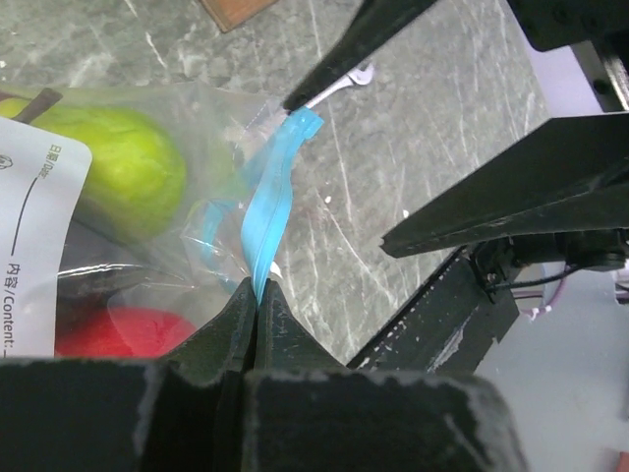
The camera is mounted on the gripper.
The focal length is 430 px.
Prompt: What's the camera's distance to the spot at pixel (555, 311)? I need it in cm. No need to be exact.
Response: 63 cm

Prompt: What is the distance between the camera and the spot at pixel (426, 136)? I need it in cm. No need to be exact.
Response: 50 cm

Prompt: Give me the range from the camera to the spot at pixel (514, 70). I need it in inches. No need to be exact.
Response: 26 in

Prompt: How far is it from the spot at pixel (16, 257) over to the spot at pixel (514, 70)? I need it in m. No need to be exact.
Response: 0.72 m

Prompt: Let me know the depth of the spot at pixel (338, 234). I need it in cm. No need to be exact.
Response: 40 cm

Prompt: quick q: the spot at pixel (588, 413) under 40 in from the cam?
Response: Yes

